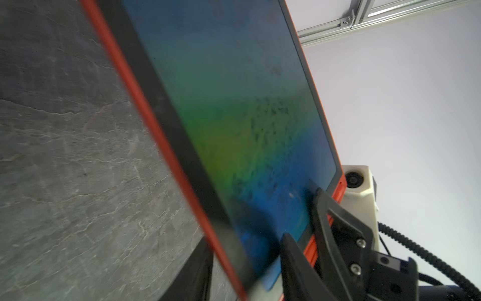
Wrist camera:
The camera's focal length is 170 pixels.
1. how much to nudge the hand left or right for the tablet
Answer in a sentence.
To be in line with the tablet, the fingertips should slide 0.015 metres to the left.
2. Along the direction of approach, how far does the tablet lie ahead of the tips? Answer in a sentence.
Projected onto the approach axis, the distance from the fingertips to the tablet comes to 0.022 metres.
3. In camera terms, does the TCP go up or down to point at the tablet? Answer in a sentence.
In the camera picture, the vertical way to aim at the tablet is up.
